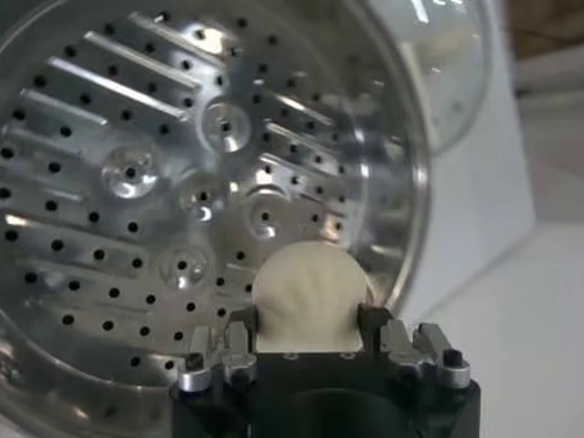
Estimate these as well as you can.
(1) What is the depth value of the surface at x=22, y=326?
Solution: 24.3 centimetres
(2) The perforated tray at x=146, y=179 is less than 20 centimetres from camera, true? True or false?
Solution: False
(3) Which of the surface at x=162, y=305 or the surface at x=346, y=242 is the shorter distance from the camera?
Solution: The surface at x=162, y=305
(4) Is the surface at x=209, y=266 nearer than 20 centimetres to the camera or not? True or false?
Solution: False
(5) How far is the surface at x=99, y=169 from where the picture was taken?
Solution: 25.2 centimetres
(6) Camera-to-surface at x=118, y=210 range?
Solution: 26.1 centimetres
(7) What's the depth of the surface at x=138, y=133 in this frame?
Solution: 26.0 centimetres
